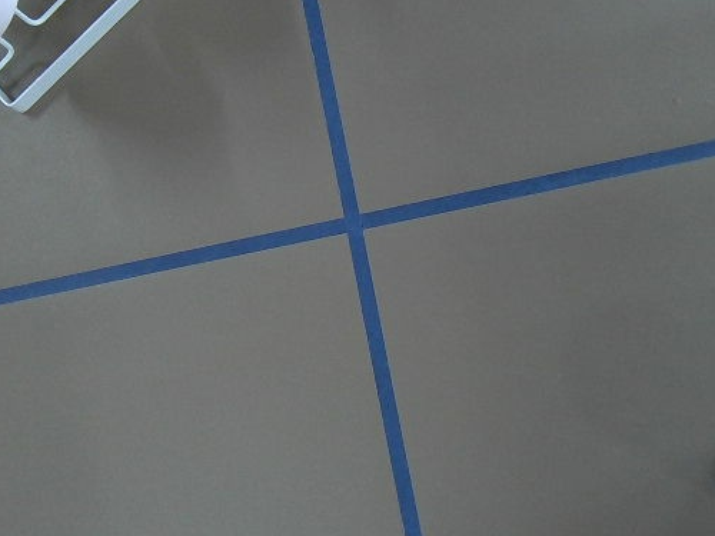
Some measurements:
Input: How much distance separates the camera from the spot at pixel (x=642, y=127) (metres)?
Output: 0.397
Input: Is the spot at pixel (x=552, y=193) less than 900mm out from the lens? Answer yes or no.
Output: yes
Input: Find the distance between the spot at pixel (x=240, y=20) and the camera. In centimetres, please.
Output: 43.6
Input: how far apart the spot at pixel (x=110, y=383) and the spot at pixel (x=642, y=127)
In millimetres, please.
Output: 368
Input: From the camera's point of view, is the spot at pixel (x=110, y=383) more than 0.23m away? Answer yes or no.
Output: yes
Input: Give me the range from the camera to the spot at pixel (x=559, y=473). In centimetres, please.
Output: 39.0
